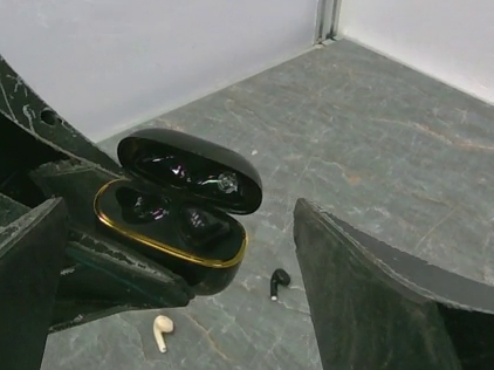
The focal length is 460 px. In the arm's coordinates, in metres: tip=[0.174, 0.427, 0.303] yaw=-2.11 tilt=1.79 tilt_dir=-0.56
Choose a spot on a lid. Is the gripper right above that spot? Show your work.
Lid: pixel (184, 164)
Where the gripper would land: (181, 222)
Offset right in the picture ≈ 0.003 m
Offset up in the picture ≈ 0.017 m
Picture right, in the arm's axes = (cos(yaw), sin(yaw)) = (cos(-2.11), sin(-2.11)) = (-0.513, -0.858)
Picture up, in the arm's axes = (-sin(yaw), cos(yaw)) = (0.858, -0.513)
Move = offset right × picture right + offset up × picture up = 0.003 × (-0.513, -0.858) + 0.017 × (0.858, -0.513) = (0.013, -0.011) m
New position = tip + move = (0.174, 0.427) + (0.013, -0.011) = (0.187, 0.416) m
Distance to move = √(0.013² + (-0.011)²) = 0.017 m
Lined up (within 0.02 m)? 0.017 < 0.02, so yes
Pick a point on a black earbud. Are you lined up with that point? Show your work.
Black earbud: pixel (280, 276)
Where the gripper would land: (181, 222)
Offset right in the picture ≈ 0.073 m
Offset up in the picture ≈ 0.174 m, after correcting for the viewing angle (in raw pixels, the point is below the landing spot)
Picture right, in the arm's axes = (cos(yaw), sin(yaw)) = (cos(-2.11), sin(-2.11)) = (-0.513, -0.858)
Picture up, in the arm's axes = (-sin(yaw), cos(yaw)) = (0.858, -0.513)
Move = offset right × picture right + offset up × picture up = 0.073 × (-0.513, -0.858) + 0.174 × (0.858, -0.513) = (0.112, -0.152) m
New position = tip + move = (0.174, 0.427) + (0.112, -0.152) = (0.286, 0.275) m
Distance to move = √(0.112² + (-0.152)²) = 0.189 m
Lined up (within 0.02 m)? 0.189 ≥ 0.02, so no
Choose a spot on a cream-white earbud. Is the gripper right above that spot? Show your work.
Cream-white earbud: pixel (163, 326)
Where the gripper would land: (181, 222)
Offset right in the picture ≈ -0.040 m
Offset up in the picture ≈ 0.127 m, after correcting for the viewing angle (in raw pixels, the point is below the landing spot)
Picture right, in the arm's axes = (cos(yaw), sin(yaw)) = (cos(-2.11), sin(-2.11)) = (-0.513, -0.858)
Picture up, in the arm's axes = (-sin(yaw), cos(yaw)) = (0.858, -0.513)
Move = offset right × picture right + offset up × picture up = -0.040 × (-0.513, -0.858) + 0.127 × (0.858, -0.513) = (0.129, -0.031) m
New position = tip + move = (0.174, 0.427) + (0.129, -0.031) = (0.303, 0.396) m
Distance to move = √(0.129² + (-0.031)²) = 0.133 m
Lined up (within 0.02 m)? 0.133 ≥ 0.02, so no
